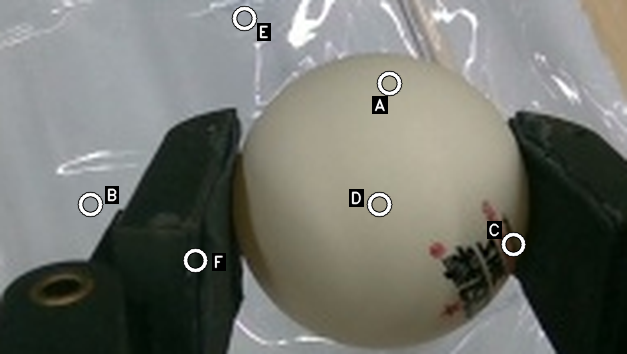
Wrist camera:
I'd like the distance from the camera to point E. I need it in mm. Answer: Its depth is about 322 mm.
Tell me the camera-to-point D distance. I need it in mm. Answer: 79 mm, roughly.
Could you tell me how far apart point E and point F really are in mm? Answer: I get 263 mm.
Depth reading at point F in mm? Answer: Close to 72 mm.
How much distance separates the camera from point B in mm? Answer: Point B sits about 284 mm away.
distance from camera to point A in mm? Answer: That's 89 mm.
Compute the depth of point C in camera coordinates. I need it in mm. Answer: Roughly 85 mm from the viewpoint.
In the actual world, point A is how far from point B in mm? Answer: Close to 219 mm.
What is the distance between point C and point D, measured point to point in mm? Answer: Around 18 mm.
